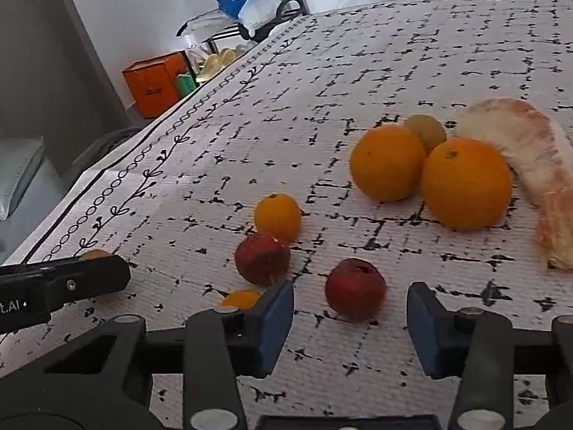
(1) To drag a selection box from the center of the yellowish fruit at pixel (432, 129) to the center of the small red fruit at pixel (354, 286) in top-origin pixel coordinates, would the y displacement be positive or negative?
Solution: positive
(2) Imagine arms parked at each side of the frame. Which arm, right or left, would need to stretch less to reach the yellowish fruit at pixel (432, 129)?
Solution: right
